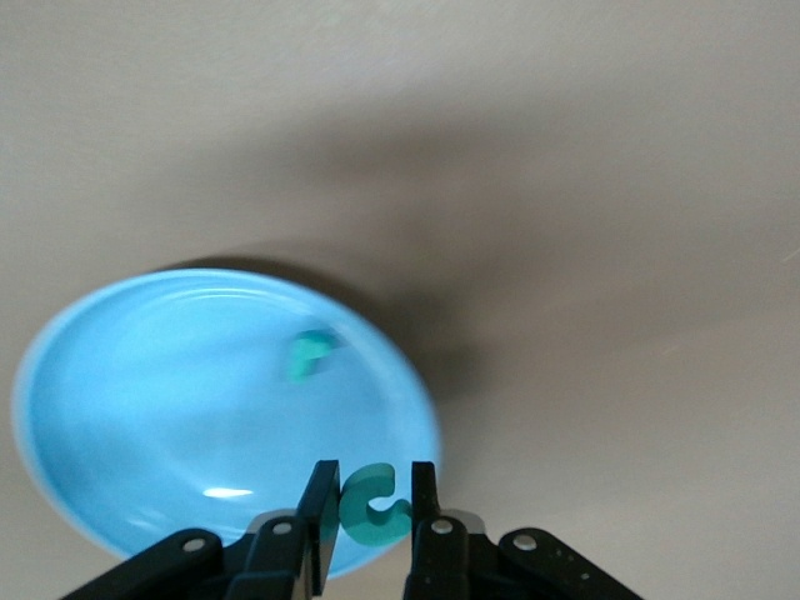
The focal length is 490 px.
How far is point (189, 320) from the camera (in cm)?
22.5
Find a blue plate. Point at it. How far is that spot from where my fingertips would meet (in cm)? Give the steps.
Where the fingertips would meet: at (373, 488), depth ≈ 16.4 cm
Blue plate: at (168, 411), depth ≈ 24.7 cm
Forward = object depth − fingertip depth = 24.7 − 16.4 = 8.3 cm
Right of the fingertips ≈ -11.0 cm
Down from the fingertips ≈ -0.8 cm
Distance = √(forward² + right² + down²) = √(8.3² + (-11.0)² + (-0.8)²) = 13.8 cm
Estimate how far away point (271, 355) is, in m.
0.235
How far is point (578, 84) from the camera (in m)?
0.195
